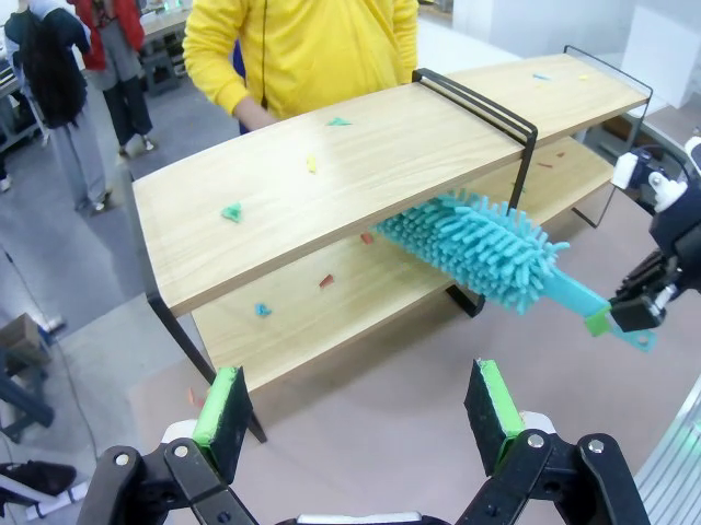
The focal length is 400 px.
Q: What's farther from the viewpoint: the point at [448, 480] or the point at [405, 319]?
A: the point at [405, 319]
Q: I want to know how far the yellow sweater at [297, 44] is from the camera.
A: 68.0 cm
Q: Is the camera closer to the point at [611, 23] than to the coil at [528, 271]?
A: I don't see any coil in this image.
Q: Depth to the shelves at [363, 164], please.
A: 38.1 cm
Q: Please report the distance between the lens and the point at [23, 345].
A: 134.7 cm
